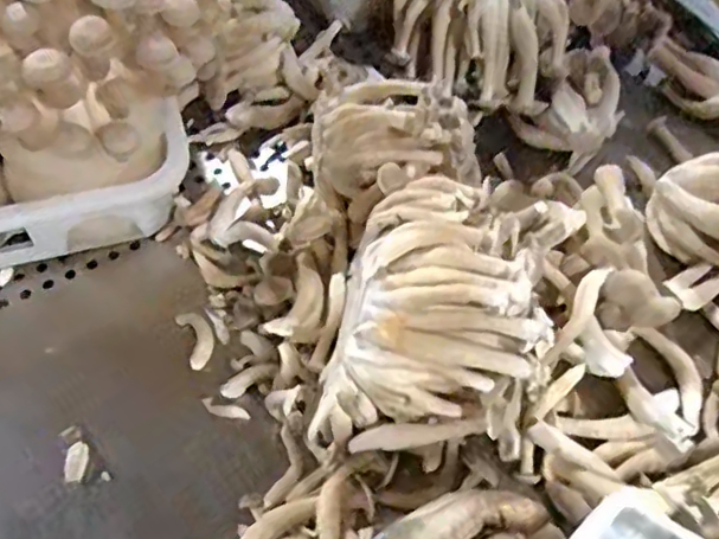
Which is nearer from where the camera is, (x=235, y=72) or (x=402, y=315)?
(x=402, y=315)

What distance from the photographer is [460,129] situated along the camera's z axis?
1.695 feet

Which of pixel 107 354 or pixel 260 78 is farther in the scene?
pixel 260 78

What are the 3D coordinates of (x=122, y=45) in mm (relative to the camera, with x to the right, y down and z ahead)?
(-154, -146, 454)

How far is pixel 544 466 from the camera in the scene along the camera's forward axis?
1.654 feet

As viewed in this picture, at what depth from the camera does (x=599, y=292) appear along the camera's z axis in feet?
1.742

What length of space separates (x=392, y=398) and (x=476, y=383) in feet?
0.187

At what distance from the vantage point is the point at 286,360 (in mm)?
525

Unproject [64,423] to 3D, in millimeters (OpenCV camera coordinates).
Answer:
(-232, 121, 546)

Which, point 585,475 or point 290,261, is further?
point 290,261

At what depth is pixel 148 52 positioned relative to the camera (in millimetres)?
413

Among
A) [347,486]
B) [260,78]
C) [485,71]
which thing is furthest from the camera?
[260,78]

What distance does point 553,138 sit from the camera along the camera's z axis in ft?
2.109

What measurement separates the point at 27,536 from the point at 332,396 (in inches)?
9.80

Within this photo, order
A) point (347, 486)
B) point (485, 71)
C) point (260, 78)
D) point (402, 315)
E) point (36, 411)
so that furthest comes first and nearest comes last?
point (260, 78) > point (485, 71) > point (36, 411) > point (347, 486) > point (402, 315)

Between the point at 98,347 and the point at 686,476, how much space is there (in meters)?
0.461

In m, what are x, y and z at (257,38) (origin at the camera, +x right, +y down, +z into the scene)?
(-0.100, -0.227, 0.686)

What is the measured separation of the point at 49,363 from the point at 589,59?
56.4 cm

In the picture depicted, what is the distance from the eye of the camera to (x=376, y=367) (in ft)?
1.436

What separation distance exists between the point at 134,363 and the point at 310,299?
15.9 centimetres

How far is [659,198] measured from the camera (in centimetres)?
59.4

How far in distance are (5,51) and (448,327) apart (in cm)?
31.8

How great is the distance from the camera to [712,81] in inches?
27.27
